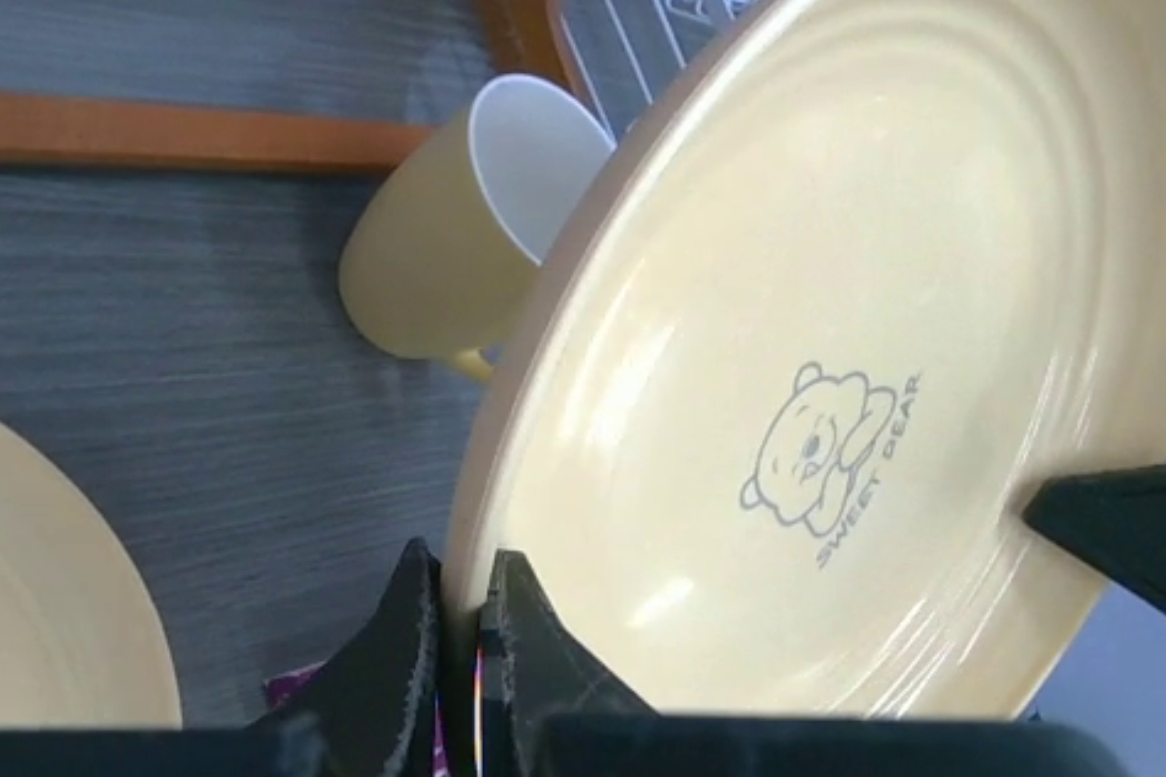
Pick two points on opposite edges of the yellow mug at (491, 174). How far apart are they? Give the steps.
Real size: about 11.5 cm
Edges: (393, 352), (545, 79)
Apparent size = sqrt((545 - 393)^2 + (352 - 79)^2) = 312 px
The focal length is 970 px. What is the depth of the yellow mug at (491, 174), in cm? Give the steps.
Distance = focal length * real size / apparent size = 970 * 11.5 / 312 = 35.8 cm
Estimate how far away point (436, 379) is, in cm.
40.5
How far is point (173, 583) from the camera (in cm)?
30.9
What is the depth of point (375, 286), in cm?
36.2
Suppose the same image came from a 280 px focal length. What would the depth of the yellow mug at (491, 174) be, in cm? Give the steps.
Distance = focal length * real size / apparent size = 280 * 11.5 / 312 = 10.3 cm
